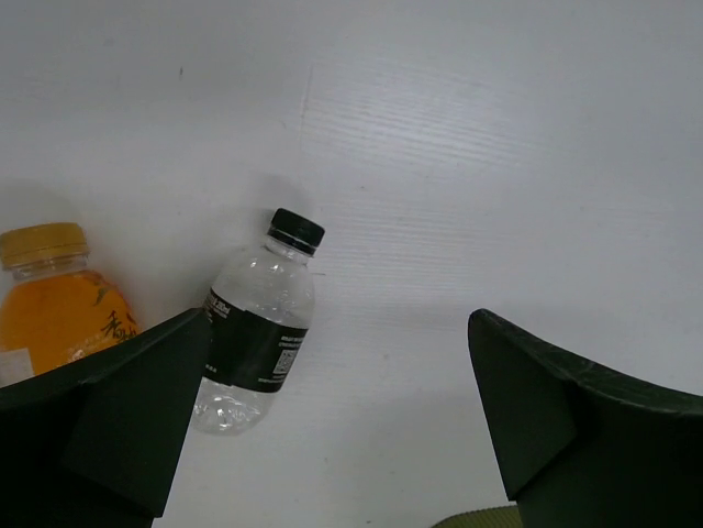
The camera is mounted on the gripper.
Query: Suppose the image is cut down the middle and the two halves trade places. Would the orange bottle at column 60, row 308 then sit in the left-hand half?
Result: no
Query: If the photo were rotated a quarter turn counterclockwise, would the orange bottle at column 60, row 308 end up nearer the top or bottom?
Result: bottom
